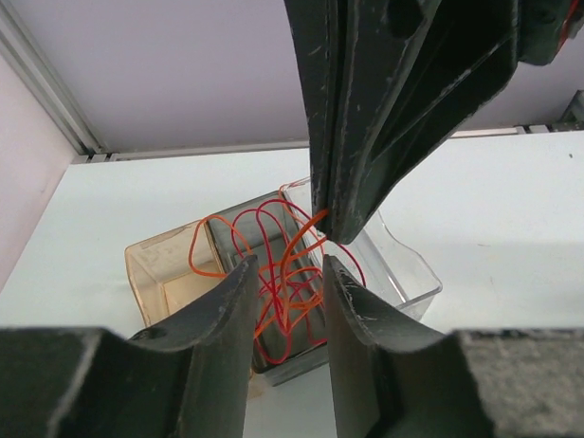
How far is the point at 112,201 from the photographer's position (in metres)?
0.48

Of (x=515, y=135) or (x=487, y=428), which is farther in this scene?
(x=515, y=135)

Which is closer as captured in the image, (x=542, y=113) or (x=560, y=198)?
(x=560, y=198)

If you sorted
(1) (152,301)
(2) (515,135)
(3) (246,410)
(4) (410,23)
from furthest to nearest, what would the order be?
1. (2) (515,135)
2. (1) (152,301)
3. (3) (246,410)
4. (4) (410,23)

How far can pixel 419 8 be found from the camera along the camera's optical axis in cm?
7.5

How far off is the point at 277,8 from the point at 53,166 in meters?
0.38

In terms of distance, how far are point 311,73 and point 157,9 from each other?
1.382 feet

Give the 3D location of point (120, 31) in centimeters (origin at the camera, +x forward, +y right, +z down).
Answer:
(45.3, -21.1, -23.0)

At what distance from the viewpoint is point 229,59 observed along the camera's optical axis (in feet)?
1.57

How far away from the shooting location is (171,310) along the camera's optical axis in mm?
376

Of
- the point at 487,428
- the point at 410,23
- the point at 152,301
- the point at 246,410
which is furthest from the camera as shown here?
the point at 152,301

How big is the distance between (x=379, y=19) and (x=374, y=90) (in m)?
0.02

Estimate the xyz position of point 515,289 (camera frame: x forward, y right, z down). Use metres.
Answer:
(0.353, 0.215, 0.068)

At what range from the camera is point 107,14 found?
0.44m

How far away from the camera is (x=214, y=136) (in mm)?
574

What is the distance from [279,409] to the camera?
31.2 centimetres

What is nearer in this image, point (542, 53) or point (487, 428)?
point (487, 428)

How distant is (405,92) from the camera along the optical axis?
0.353 feet

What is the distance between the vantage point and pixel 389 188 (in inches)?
5.25

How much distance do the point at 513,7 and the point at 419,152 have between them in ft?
0.16

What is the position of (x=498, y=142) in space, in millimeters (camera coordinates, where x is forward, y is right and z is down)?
(472, 265, -98)

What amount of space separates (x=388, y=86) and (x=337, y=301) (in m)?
0.06

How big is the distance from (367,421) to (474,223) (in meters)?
0.39
